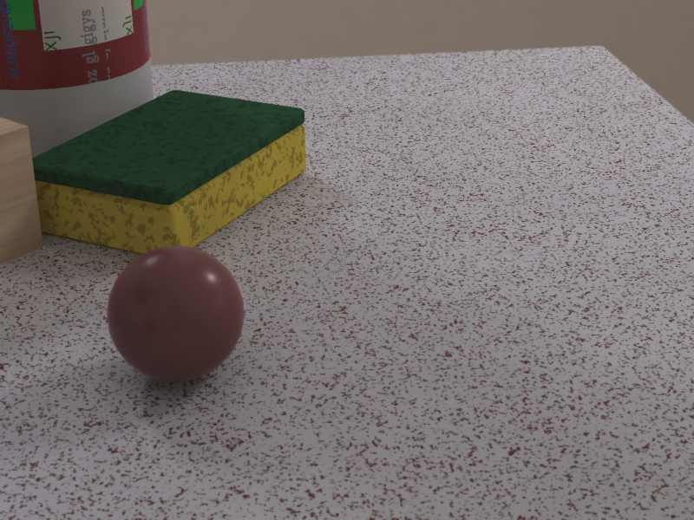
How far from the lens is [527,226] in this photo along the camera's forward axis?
47.1 cm

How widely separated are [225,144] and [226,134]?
11mm

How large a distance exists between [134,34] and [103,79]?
0.024m

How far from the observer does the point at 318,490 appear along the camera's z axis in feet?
1.047

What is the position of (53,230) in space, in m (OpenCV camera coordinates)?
(-0.109, -0.011, 0.464)

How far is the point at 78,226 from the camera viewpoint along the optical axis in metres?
0.457

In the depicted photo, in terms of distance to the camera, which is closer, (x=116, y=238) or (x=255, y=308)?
(x=255, y=308)

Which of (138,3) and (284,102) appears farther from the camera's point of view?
(284,102)

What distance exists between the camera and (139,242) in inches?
17.58

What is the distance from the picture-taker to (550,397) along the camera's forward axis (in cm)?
35.9

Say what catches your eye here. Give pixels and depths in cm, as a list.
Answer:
- ball (175, 313): 34.6 cm

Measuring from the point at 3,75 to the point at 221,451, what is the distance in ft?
0.756

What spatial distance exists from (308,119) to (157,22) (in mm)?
2290

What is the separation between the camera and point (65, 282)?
432 mm

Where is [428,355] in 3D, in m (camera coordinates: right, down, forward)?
(0.025, 0.029, 0.382)

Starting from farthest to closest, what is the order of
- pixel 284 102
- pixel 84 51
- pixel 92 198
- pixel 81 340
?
pixel 284 102, pixel 84 51, pixel 92 198, pixel 81 340

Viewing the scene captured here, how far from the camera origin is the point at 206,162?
45.7cm

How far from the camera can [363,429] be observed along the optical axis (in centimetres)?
34.5
